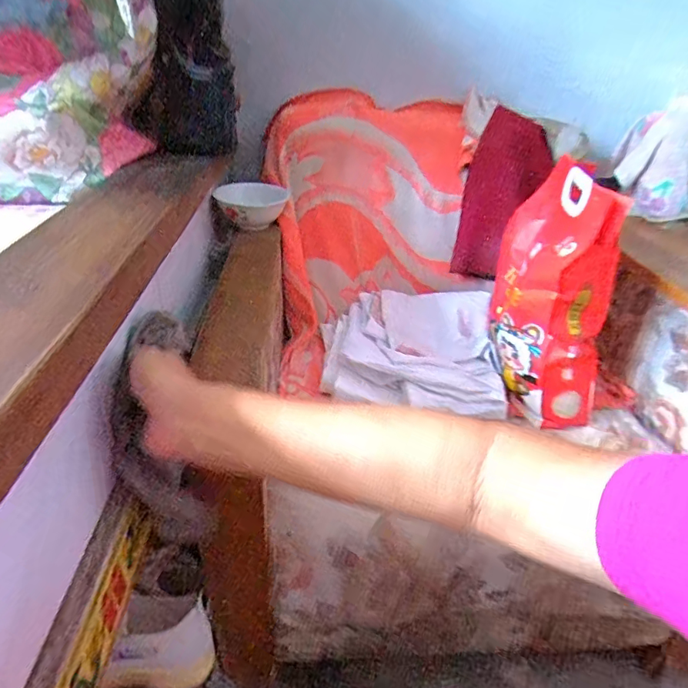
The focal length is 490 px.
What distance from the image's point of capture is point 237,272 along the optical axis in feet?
2.820

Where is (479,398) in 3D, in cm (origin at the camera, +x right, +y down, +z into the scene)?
(21.3, 8.5, 77.2)

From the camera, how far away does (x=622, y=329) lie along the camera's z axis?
32.81 inches

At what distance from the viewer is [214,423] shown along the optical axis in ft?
1.219

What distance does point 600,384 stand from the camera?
0.837m

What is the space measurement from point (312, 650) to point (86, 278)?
0.592 metres

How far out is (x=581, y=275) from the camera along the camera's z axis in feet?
2.116

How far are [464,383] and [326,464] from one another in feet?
1.535

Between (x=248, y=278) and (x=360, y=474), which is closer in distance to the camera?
(x=360, y=474)

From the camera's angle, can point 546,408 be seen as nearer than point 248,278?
Yes

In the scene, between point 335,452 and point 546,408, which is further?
point 546,408

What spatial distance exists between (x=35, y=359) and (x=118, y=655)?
454 mm

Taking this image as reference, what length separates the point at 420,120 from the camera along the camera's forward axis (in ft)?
3.036

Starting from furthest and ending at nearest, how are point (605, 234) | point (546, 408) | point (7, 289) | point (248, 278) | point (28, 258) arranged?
point (248, 278) > point (546, 408) > point (605, 234) > point (28, 258) > point (7, 289)

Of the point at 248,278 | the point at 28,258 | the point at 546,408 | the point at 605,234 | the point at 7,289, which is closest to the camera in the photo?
the point at 7,289

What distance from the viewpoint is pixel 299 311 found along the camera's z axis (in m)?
0.929

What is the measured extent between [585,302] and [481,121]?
0.543 metres

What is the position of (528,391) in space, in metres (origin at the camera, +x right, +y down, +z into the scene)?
(0.293, 0.075, 0.779)

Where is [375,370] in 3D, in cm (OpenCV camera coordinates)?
(5.0, 4.2, 77.3)

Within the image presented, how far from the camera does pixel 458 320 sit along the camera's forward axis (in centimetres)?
87.2

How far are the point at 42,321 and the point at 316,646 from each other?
1.912ft

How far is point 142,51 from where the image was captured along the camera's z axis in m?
0.665

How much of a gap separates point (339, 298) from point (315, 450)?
2.113ft
